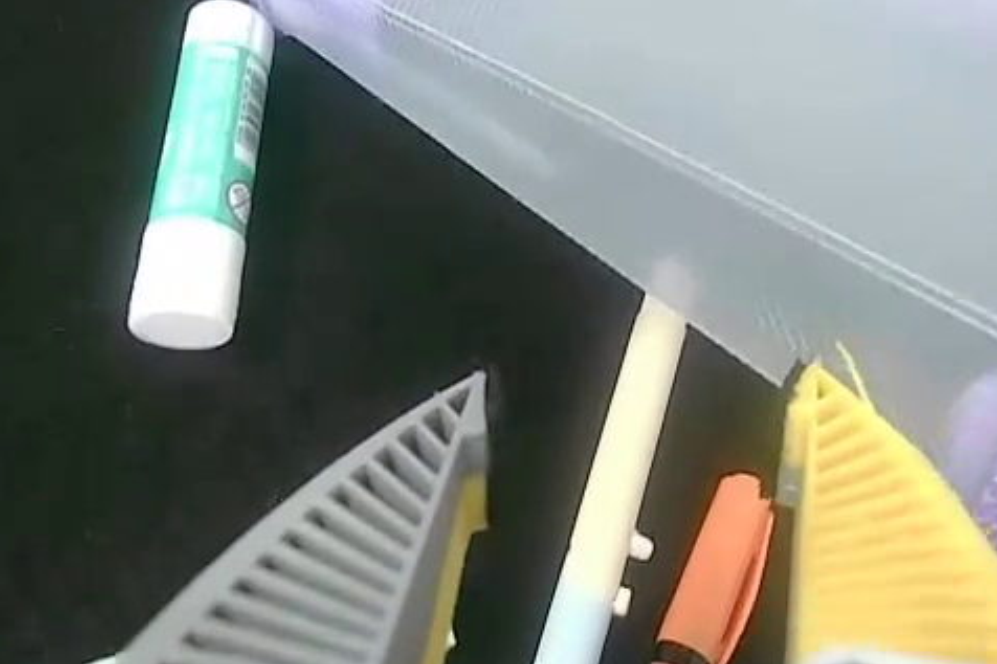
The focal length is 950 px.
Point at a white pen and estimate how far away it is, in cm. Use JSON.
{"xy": [608, 539], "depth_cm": 20.6}
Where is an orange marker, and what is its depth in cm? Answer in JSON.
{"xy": [696, 591], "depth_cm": 20.1}
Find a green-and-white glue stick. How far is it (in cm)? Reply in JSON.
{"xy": [197, 172], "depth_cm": 21.2}
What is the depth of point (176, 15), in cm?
26.2
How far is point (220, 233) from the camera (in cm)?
20.7
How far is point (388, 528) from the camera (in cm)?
10.0
